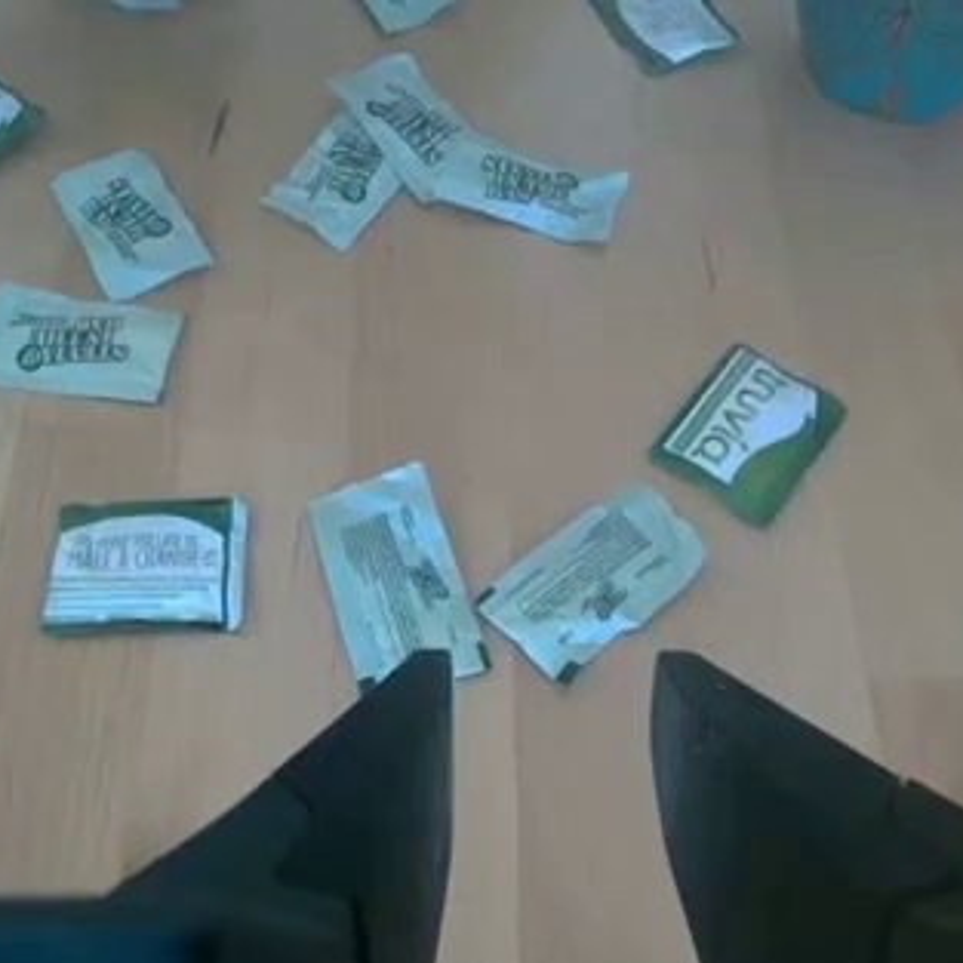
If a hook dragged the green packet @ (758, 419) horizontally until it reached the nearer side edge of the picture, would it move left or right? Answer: right
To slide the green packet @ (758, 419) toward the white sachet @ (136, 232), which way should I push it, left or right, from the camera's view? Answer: left
